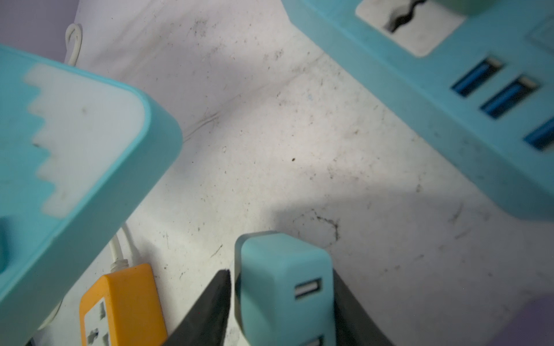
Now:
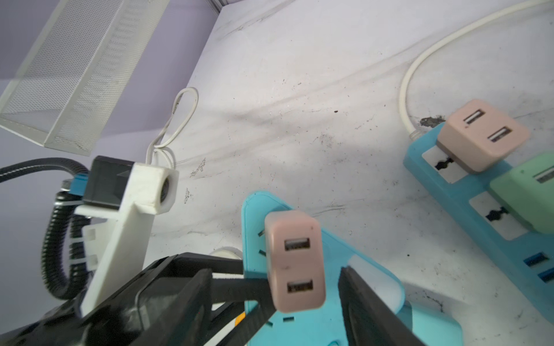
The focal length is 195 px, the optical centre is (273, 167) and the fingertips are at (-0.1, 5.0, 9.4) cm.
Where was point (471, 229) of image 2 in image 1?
[367, 66]
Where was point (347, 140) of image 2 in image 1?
[223, 16]
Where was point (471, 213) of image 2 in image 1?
[358, 30]
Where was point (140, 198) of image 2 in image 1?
out of view
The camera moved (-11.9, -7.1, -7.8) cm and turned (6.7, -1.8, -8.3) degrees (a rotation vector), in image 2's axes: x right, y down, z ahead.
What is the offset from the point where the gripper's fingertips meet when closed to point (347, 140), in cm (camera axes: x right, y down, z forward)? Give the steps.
In image 1: (223, 16)
Lens distortion: small
With the camera's turn undone = (223, 16) rotated by (-6.7, 1.8, 8.3) degrees = (252, 46)
Parallax in x = 252 - 347 = -95 px
Pixels from centre = 252 - 273 = -21 px
Depth = (focal length × move right - pixels from centre × move ahead) / parallax = (195 × (-11.9) - (-21) × (-7.8)) / (-95) = (-2320.5 - 163.8) / (-95) = -2484.3 / (-95) = 26.2 cm
Right of the camera ≈ 9.8 cm
Down from the camera ≈ -3.4 cm
Offset = (right, down, depth) - fingertips = (9.8, -3.4, 26.2) - (-0.1, 5.0, 9.4) = (9.9, -8.4, 16.8) cm
Between the fingers? no
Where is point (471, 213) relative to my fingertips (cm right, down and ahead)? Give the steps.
In image 1: (358, 30)
Lens distortion: small
With the camera's turn undone = (358, 30) rotated by (-6.7, 1.8, 8.3) degrees = (376, 73)
Parallax in y = 73 - 213 = -140 px
Pixels from centre = 73 - 167 = -94 px
Depth = (focal length × move down - pixels from centre × move ahead) / parallax = (195 × (-7.1) - (-94) × (-7.8)) / (-140) = (-1384.5 - 733.2) / (-140) = -2117.7 / (-140) = 15.1 cm
Right of the camera ≈ 15.3 cm
Down from the camera ≈ 3.3 cm
Offset = (right, down, depth) - fingertips = (15.3, 3.3, 15.1) - (-0.1, 5.0, 9.4) = (15.4, -1.7, 5.7) cm
Between the fingers? no
